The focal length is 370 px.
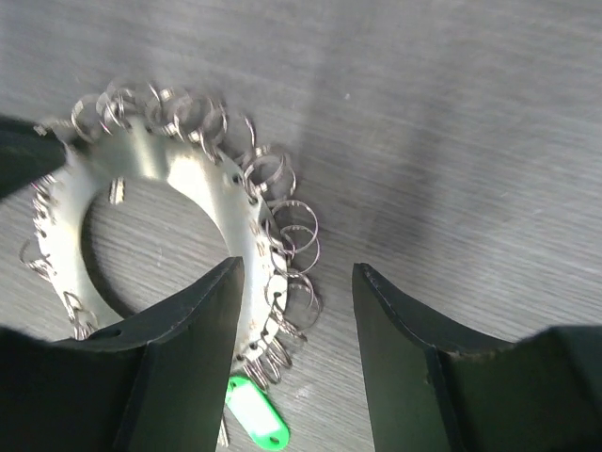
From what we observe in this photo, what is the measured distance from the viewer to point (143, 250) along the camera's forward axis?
0.194 m

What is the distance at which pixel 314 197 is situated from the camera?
16.0cm

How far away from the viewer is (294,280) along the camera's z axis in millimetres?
173

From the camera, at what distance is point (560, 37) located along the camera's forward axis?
12.1 centimetres

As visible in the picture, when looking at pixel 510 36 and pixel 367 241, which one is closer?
pixel 510 36

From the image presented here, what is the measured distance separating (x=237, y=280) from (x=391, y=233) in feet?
0.216

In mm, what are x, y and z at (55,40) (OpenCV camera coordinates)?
(-120, -90, 176)

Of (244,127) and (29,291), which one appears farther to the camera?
(29,291)

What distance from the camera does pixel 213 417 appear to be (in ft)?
0.345

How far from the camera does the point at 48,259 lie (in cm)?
20.4

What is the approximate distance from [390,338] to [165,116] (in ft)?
0.466

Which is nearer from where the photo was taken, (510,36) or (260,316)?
(510,36)

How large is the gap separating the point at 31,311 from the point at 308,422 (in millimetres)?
186

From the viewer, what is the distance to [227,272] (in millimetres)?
124

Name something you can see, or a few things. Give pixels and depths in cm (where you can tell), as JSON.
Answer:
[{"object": "keyring", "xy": [150, 155]}, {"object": "green key", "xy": [256, 414], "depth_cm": 19.9}]

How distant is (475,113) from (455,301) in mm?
76

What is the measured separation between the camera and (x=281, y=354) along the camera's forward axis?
0.186m

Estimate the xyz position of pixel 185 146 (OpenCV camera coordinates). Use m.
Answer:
(-0.052, -0.035, 0.165)
